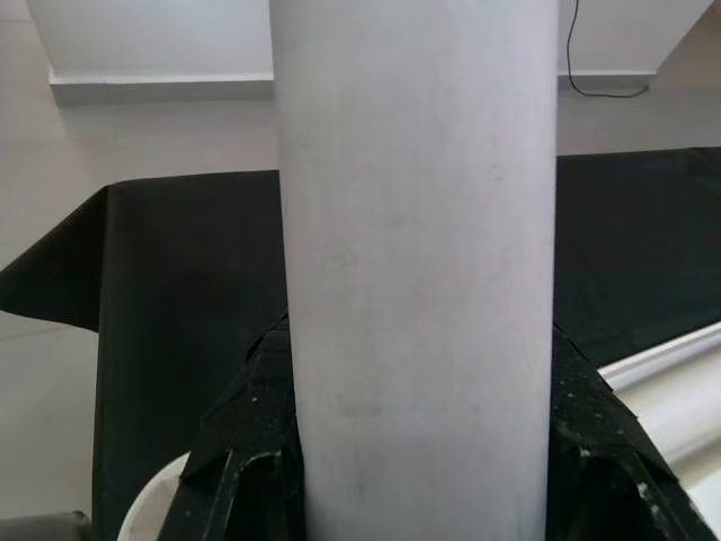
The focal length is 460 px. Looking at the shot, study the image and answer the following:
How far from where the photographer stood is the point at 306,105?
56 millimetres

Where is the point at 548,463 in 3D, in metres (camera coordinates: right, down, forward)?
(0.026, 0.027, 0.062)

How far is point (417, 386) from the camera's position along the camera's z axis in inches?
2.12

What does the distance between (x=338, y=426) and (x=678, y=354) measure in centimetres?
24.1

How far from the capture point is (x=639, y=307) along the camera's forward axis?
25.6 cm

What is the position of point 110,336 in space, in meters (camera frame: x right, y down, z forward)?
(-0.112, 0.030, 0.203)

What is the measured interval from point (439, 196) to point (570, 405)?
0.037 metres

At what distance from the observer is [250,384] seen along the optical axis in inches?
2.75

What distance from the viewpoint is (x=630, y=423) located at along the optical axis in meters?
0.063

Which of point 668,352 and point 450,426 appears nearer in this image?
point 450,426

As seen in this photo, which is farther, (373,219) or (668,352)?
(668,352)

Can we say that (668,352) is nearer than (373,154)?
No

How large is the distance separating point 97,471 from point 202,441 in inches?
5.40

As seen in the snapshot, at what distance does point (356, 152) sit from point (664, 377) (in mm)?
232

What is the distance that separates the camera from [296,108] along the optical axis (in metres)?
0.057

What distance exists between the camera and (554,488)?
0.062 metres

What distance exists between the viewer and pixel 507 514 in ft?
0.189

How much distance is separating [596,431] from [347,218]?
1.73 inches

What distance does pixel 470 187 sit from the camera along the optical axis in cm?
5.3

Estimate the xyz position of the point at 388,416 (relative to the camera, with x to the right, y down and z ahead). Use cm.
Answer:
(0.3, 1.8, 5.4)
